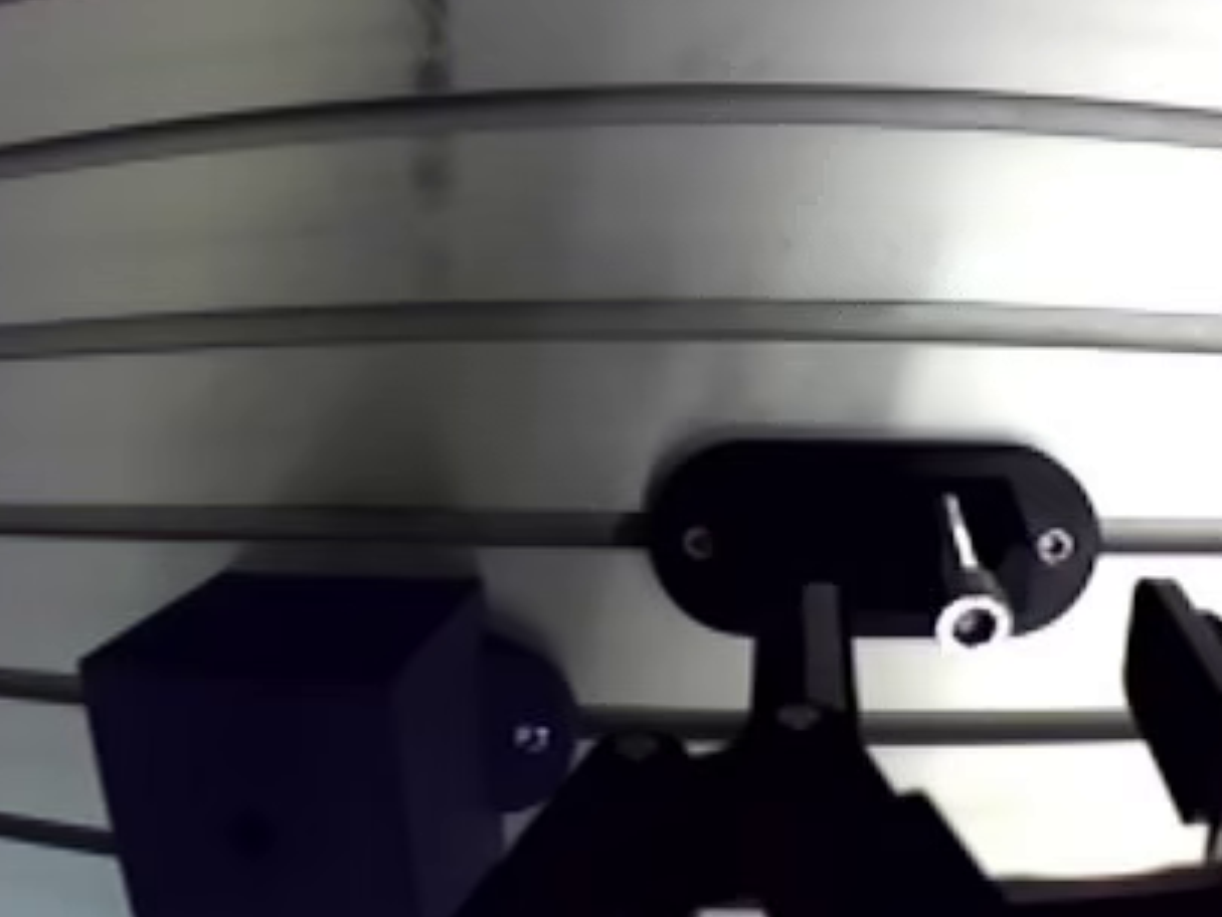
What would a ruler say the black oval plate is, lengthwise?
[A] 10.6 centimeters
[B] 7.3 centimeters
A
I'd like to know the width of the black oval plate.
[A] 9.1 centimeters
[B] 4.7 centimeters
[C] 2.4 centimeters
[D] 17.9 centimeters
B
Calculate the distance from the table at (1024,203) to the black oval plate at (786,523).
[A] 9.2 centimeters
[B] 20.1 centimeters
A
